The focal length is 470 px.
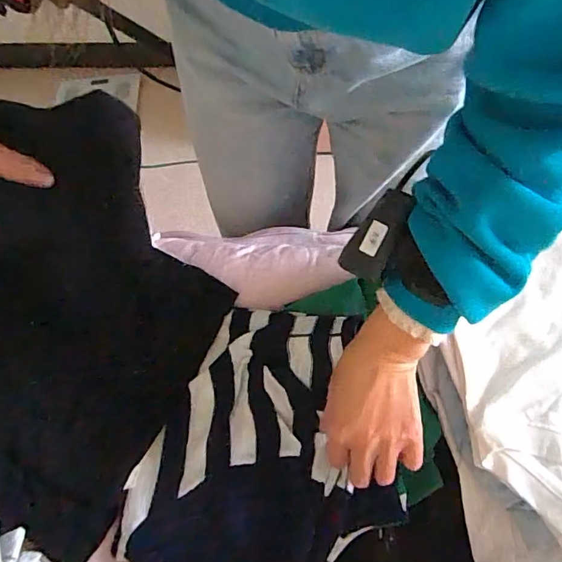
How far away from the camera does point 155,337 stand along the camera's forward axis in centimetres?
50.6

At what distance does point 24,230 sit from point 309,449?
1.062 ft

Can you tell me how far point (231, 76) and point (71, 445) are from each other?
37.5 cm

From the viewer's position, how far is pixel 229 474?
0.443 m

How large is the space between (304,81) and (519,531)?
426mm

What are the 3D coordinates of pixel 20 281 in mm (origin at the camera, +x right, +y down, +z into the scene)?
(-231, -2, 461)

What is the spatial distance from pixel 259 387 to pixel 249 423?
33mm

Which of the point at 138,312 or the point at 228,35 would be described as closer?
the point at 228,35

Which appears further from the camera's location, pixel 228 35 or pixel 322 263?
pixel 322 263

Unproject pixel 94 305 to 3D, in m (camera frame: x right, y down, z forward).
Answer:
(-0.175, 0.022, 0.483)

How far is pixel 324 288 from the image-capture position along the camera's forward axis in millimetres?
483

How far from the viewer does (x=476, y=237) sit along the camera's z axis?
0.278m

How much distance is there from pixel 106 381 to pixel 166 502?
0.411ft

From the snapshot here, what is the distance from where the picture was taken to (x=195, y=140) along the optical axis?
0.549 metres

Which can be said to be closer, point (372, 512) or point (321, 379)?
point (372, 512)

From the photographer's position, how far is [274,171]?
587 millimetres

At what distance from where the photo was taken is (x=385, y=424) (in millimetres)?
357

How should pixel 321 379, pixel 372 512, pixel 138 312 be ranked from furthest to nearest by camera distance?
pixel 138 312, pixel 321 379, pixel 372 512

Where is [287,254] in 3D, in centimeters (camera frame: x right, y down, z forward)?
(1.1, -3.1, 52.9)

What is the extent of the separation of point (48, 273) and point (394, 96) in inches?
14.20

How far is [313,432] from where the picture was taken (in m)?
0.431

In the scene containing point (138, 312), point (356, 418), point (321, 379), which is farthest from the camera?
point (138, 312)

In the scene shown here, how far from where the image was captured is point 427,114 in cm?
43.2
